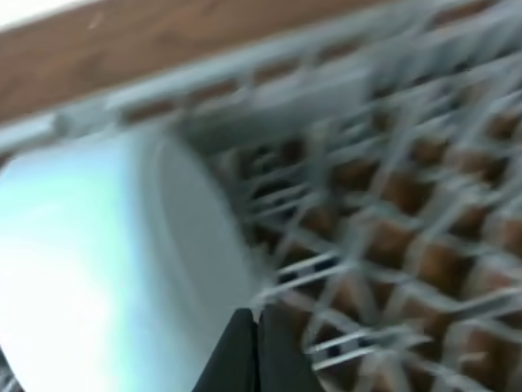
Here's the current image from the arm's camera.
Tell me the distance from the viewpoint to the spot at pixel (49, 66). [metres] Format: JSON
Answer: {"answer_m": 0.376}
Depth of the spot at pixel (22, 67) from the viewer? [metres] Format: JSON
Answer: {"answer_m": 0.378}
Any idea how far the rack @ (468, 213) is from the spot at pixel (325, 261)? [metres] Format: JSON
Answer: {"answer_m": 0.097}
Report the depth value at the rack @ (468, 213). [metres] Format: JSON
Answer: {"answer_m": 0.288}
Depth comparison between the spot at pixel (68, 2) and the spot at pixel (473, 229): which is farther? Format: JSON
Answer: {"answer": "spot at pixel (68, 2)"}
